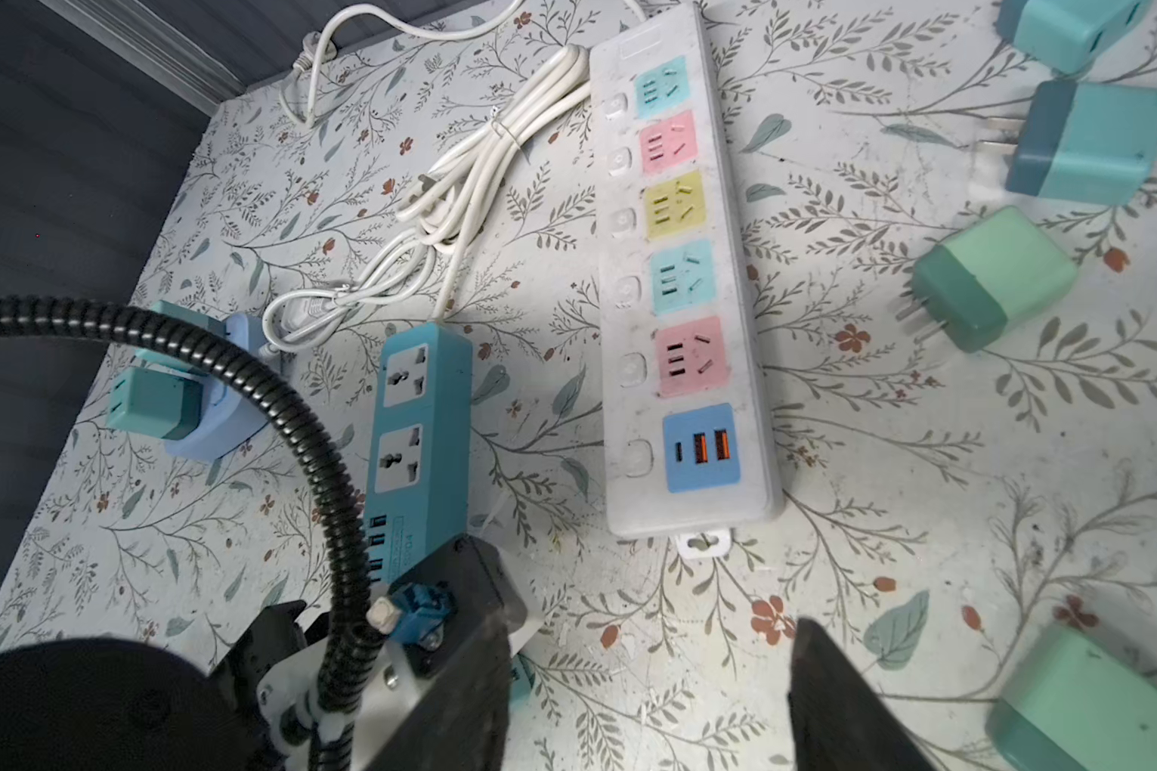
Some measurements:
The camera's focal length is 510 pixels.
Is the white power strip located at <688, 422> narrow enough for fingers limited to a 30mm opening?
No.
Reply with right or left: which side of the blue power strip located at <416, 498> is the white power strip located at <688, 422> on in the image?
Right.
Going from the green plug located at <996, 271> to the blue power strip located at <416, 498>, what are the camera-frame left/right, up/down and forward/back distances?
Left: 270mm; down: 106mm; forward: 78mm.
